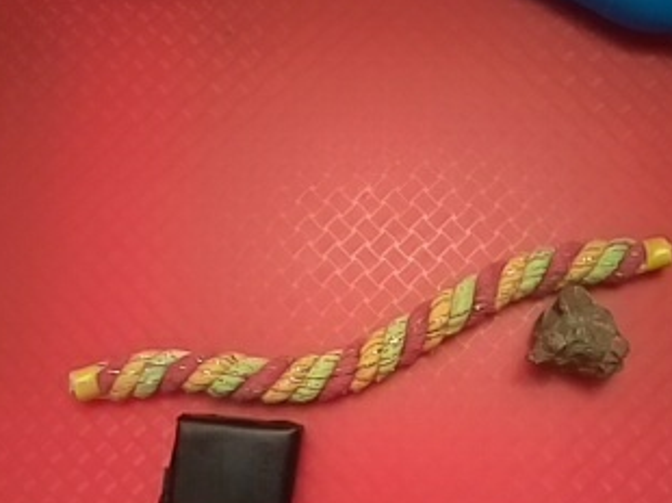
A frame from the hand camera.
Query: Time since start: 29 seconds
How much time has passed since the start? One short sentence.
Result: 29 seconds have passed since the start.
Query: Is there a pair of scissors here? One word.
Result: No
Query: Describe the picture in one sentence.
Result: A multicoloured twisted rope with yellow ends lies on a red textured surface, with a black rectangular object and a brown rock-like lump near it and part of a blue object in the top right corner.
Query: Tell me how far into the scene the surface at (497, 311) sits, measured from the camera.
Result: 0.291 m
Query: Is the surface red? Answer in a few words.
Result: Yes, it is red.
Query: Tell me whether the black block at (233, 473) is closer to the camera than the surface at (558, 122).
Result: yes
